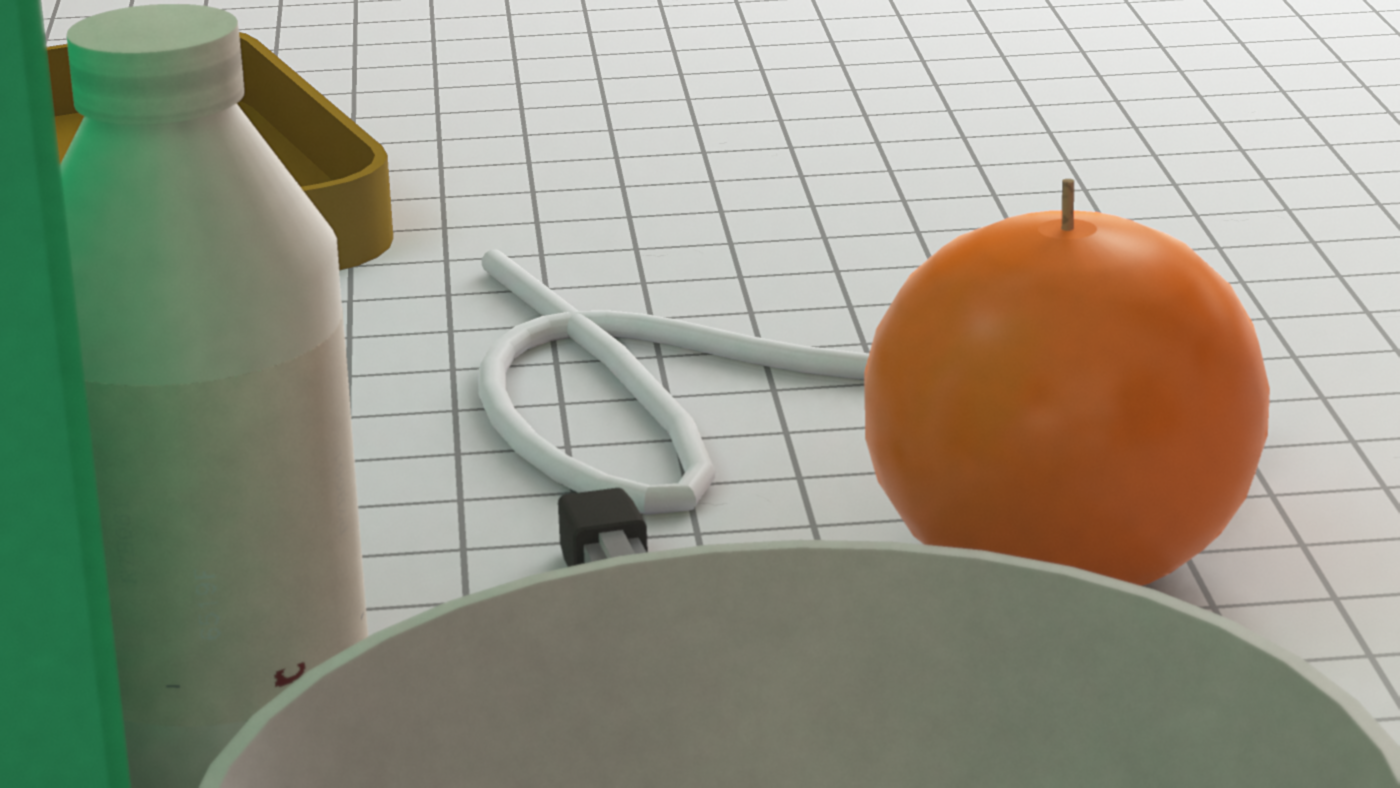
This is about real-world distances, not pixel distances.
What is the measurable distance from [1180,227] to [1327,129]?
0.309 ft

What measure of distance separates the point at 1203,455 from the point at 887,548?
0.113 meters

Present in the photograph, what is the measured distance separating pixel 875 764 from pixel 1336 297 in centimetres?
31.4

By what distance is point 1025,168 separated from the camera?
90.5cm

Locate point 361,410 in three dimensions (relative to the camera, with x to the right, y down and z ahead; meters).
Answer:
(-0.080, 0.004, 0.760)

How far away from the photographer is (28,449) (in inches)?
15.42

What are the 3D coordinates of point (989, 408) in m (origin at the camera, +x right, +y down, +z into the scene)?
(0.056, 0.003, 0.620)

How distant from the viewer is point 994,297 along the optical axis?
0.626 meters

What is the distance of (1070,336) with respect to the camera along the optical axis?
61.8 centimetres

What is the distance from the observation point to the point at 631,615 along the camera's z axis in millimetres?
533

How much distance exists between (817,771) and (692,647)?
29mm

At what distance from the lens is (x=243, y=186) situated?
56.7cm

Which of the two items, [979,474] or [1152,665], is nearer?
[1152,665]

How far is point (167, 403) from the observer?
1.851 ft

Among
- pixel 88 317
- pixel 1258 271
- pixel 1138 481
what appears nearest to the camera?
pixel 88 317

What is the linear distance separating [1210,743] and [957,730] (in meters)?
0.046

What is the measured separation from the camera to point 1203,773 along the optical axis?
507 millimetres

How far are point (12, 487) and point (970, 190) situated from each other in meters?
0.526

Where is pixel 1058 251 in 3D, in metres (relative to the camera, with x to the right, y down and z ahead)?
(0.071, -0.028, 0.633)

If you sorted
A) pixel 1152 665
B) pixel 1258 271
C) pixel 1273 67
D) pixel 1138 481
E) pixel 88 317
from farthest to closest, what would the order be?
pixel 1273 67 > pixel 1258 271 > pixel 1138 481 > pixel 88 317 > pixel 1152 665

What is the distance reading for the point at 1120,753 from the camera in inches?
20.43

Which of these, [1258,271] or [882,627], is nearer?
[882,627]

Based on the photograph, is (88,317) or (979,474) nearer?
(88,317)
